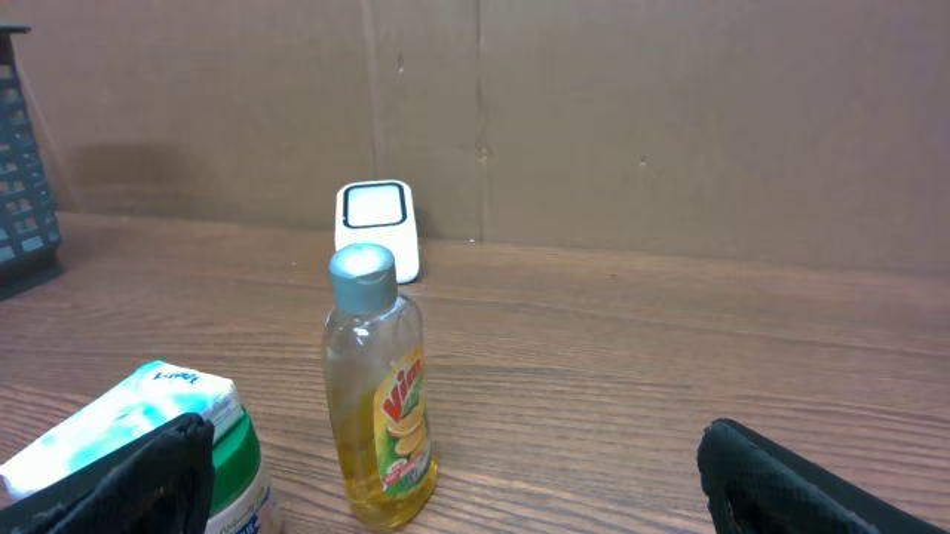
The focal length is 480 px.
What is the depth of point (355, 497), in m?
0.272
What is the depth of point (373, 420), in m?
0.244
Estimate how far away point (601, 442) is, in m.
0.330
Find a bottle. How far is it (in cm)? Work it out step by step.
Position in the image: (374, 358)
Edges: (327, 391), (424, 381)
Apparent span = sqrt((424 - 327)**2 + (391 - 381)**2) = 98 px
Physical span ~ 5.0 cm
Depth = focal length * physical span / apparent span = 480 * 5.0 / 98 = 24.5 cm
